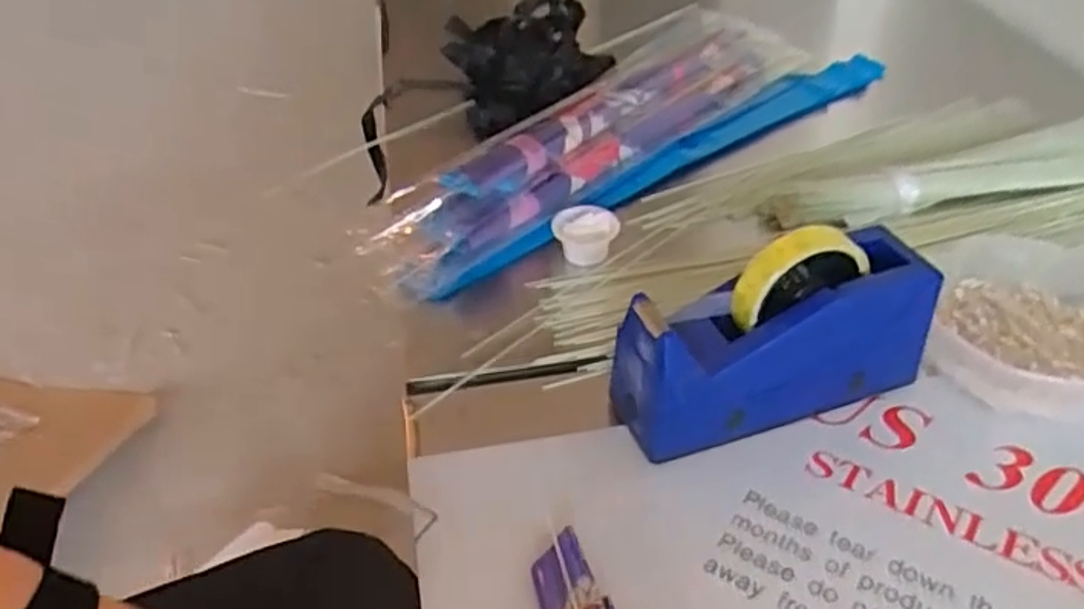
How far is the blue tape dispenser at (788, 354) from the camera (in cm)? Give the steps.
Opposite edges: (608, 389), (940, 292)
True span: about 22.1 cm
Span in the image = sqrt((940 - 608)^2 + (389 - 292)^2) = 346 px
Focal length: about 860 px
Depth = focal length * true span / span in the image = 860 * 22.1 / 346 = 54.9 cm
